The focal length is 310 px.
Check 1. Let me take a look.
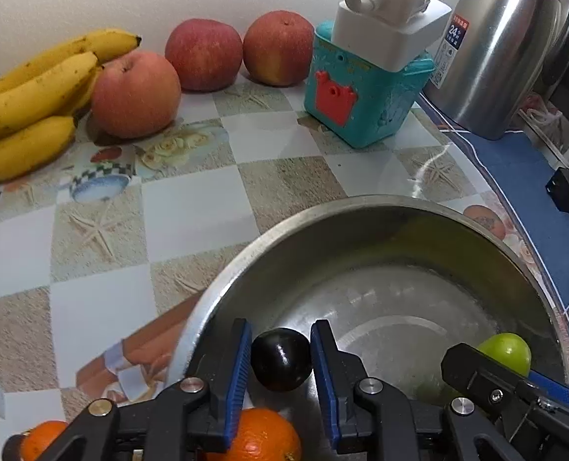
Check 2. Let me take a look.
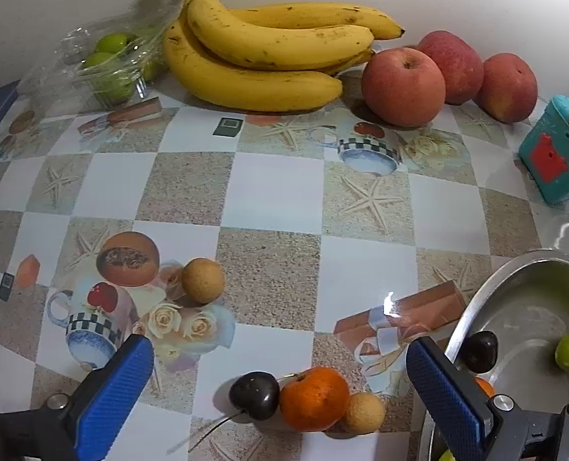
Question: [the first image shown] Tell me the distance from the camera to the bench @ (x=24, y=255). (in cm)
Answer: 14.6

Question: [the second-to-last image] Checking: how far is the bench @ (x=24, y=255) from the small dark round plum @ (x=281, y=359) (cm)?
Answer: 17.6

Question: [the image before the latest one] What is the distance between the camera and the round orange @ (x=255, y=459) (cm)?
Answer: 8.8

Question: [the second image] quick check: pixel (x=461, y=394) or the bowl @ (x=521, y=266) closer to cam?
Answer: pixel (x=461, y=394)

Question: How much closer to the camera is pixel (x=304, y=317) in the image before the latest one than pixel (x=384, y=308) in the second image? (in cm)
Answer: 2.4

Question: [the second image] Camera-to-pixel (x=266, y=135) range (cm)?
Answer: 23.5

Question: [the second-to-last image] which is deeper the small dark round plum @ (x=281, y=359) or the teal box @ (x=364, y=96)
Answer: teal box

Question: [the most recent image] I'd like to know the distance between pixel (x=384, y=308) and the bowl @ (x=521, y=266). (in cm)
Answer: 10.1

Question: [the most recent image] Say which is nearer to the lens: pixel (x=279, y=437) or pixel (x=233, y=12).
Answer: pixel (x=279, y=437)

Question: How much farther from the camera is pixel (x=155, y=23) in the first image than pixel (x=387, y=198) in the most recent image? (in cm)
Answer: 4.1

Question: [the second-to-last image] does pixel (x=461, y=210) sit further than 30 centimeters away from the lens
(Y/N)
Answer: N

